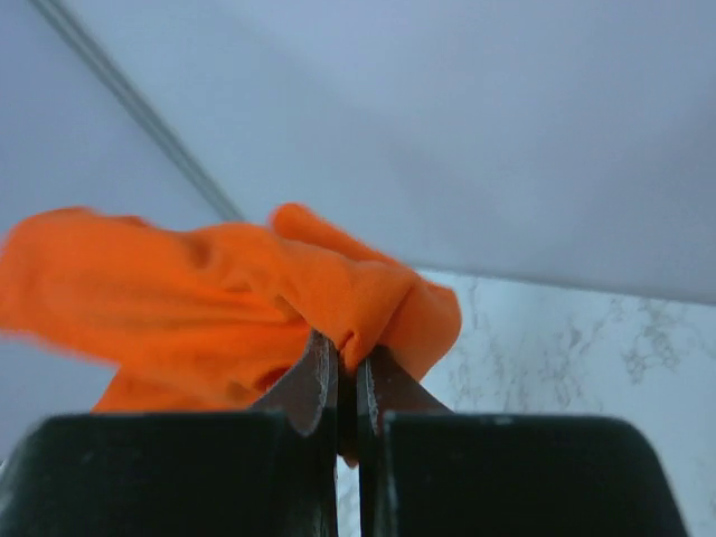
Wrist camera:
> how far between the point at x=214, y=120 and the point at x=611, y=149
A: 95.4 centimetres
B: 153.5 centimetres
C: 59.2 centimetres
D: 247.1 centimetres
C: 59.2 centimetres
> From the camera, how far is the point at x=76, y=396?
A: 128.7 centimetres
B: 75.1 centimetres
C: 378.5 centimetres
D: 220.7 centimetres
B: 75.1 centimetres
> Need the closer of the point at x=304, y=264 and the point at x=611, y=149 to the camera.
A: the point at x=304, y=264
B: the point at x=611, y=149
A: the point at x=304, y=264
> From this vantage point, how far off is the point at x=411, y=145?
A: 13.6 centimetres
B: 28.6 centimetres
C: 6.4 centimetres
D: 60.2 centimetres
D: 60.2 centimetres
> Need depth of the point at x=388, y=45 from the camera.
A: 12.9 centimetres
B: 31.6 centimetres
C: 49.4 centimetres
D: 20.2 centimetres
C: 49.4 centimetres
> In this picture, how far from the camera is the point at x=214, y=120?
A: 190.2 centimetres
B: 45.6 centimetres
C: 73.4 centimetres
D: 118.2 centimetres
C: 73.4 centimetres
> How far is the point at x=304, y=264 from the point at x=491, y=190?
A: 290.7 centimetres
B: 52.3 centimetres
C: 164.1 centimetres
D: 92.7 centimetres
B: 52.3 centimetres
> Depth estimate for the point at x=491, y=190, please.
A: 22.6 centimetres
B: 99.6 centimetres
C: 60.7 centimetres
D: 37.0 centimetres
C: 60.7 centimetres
